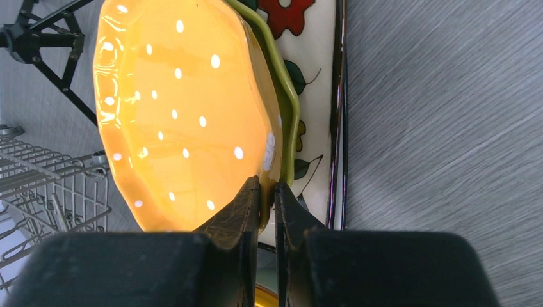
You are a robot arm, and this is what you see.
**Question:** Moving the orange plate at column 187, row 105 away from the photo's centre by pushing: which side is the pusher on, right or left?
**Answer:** Right.

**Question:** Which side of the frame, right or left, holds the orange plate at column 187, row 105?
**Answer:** Left.

